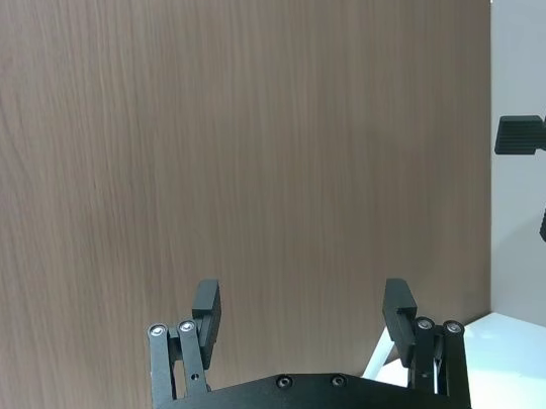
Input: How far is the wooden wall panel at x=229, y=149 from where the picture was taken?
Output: 41.4 centimeters
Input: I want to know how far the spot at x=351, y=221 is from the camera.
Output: 51.0 centimeters
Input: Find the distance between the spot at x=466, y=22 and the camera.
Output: 59.4 centimeters
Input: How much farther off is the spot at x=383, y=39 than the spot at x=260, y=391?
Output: 38.1 centimeters
